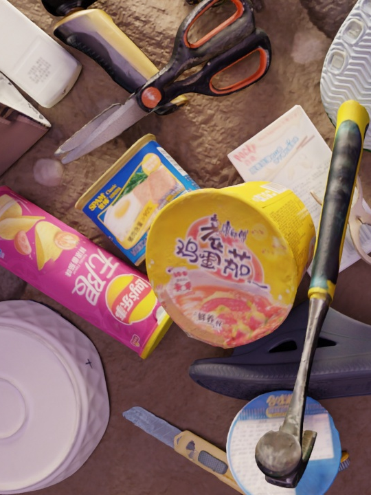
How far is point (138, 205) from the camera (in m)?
0.584
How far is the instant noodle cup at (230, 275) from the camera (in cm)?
56.6
